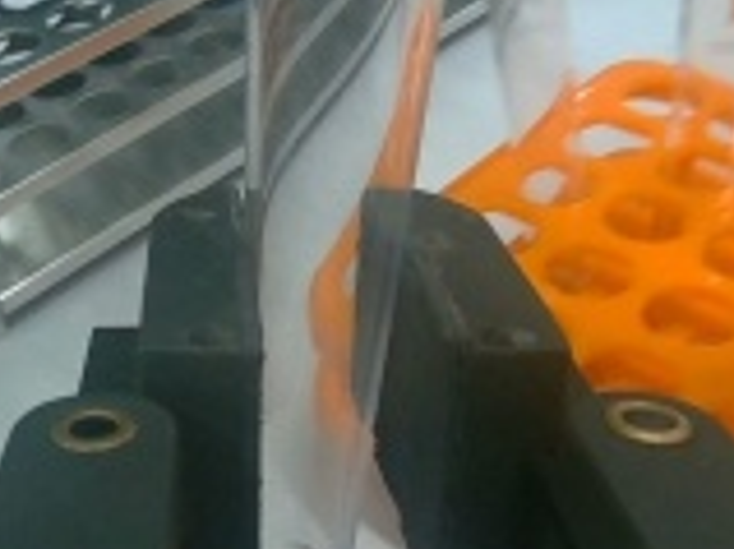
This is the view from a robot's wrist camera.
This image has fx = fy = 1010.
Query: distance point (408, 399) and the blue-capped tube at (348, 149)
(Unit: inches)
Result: Close to 1.0 inches.
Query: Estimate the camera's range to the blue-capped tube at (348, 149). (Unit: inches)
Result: Approximately 2.7 inches.
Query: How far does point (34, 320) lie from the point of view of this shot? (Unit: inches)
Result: 11.3 inches, roughly.
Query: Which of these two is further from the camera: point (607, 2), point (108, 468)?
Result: I think point (607, 2).
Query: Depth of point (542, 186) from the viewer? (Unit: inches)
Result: Somewhere near 9.5 inches.
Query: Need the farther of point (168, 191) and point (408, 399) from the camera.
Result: Point (168, 191) lies farther out.
